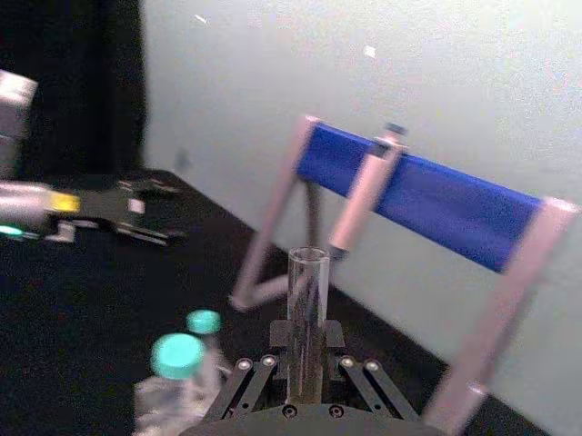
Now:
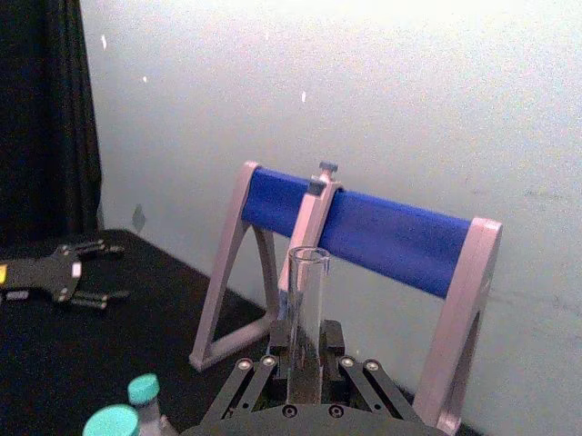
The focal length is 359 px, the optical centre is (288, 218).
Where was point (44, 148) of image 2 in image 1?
[97, 84]
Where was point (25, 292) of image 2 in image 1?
[90, 222]
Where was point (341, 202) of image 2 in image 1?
[404, 166]
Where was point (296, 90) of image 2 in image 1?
[361, 45]
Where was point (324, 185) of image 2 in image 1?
[388, 147]
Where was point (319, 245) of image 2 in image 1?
[377, 208]
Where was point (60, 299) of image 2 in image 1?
[123, 232]
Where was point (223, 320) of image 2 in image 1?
[267, 266]
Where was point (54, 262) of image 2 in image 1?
[117, 197]
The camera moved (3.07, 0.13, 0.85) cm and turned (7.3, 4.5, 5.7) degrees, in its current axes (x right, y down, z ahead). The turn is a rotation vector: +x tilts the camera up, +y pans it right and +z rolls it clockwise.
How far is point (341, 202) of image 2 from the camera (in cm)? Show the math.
In image 1: (404, 166)
Lens distortion: small
Corrected for the turn = (404, 166) rotated by (-7.3, -4.5, -5.7) degrees = (369, 203)
Shift in x = 369 - 341 = 28 px
Pixels from centre = 369 - 288 = 81 px
Depth = (focal length * move right - pixels from centre * move ahead) / shift = (359 * 3.07 - 81 * 0.85) / 28 = (1102.13 - 68.85) / 28 = 1033.28 / 28 = 36.9 cm
